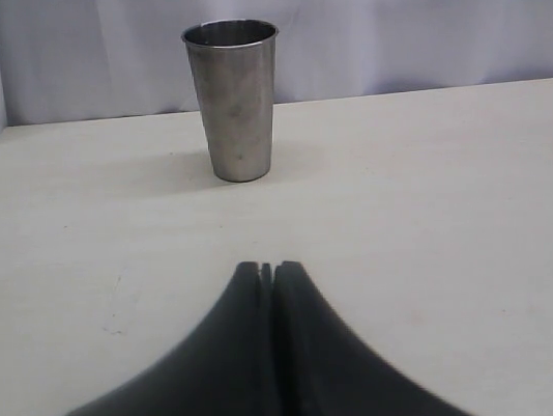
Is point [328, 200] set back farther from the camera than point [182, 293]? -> Yep.
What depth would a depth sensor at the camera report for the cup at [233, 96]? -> 455 millimetres.
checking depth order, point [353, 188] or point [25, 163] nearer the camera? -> Point [353, 188].
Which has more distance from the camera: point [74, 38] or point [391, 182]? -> Point [74, 38].
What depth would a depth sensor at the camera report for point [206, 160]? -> 557 millimetres.
